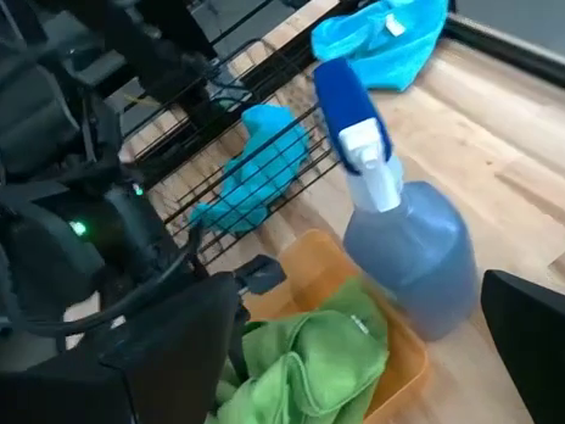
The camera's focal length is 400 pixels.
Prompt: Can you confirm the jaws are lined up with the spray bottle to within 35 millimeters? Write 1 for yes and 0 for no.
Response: 0

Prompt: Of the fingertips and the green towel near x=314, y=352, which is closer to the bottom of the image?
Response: The green towel near x=314, y=352.

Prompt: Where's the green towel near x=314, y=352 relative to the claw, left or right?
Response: left

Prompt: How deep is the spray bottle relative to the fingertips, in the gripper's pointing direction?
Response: 175 millimeters.

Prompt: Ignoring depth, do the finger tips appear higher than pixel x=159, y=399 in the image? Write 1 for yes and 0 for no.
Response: 1.

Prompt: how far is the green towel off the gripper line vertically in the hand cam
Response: 172 millimeters down.

